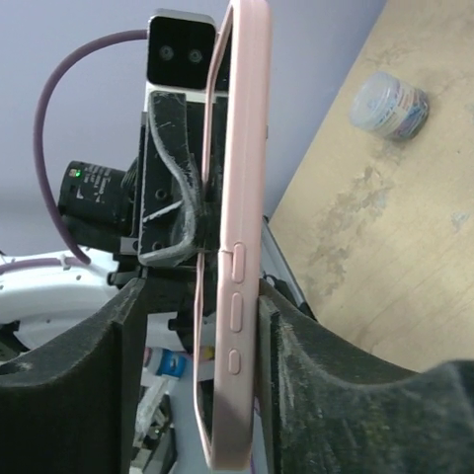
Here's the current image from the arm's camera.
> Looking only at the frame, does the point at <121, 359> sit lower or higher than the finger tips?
lower
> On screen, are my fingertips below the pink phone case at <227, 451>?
no
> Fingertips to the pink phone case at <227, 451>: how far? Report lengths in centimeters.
5.3 centimeters
